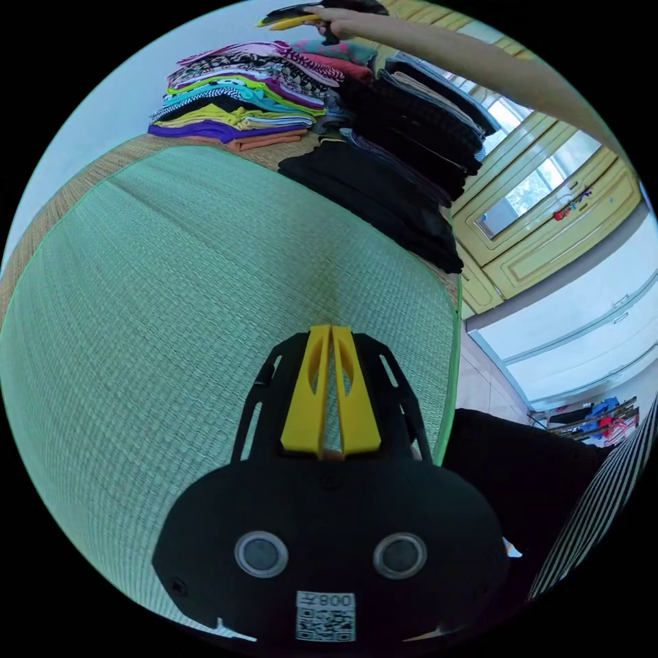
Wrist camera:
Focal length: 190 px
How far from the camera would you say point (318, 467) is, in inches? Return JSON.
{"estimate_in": 2.0}
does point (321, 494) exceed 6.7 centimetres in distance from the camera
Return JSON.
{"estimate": false}
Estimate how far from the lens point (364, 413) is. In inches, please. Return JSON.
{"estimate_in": 2.8}
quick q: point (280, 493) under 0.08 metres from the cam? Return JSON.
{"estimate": true}
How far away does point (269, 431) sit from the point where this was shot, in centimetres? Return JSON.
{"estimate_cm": 6.4}
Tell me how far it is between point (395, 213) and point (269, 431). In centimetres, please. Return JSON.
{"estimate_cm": 38.0}
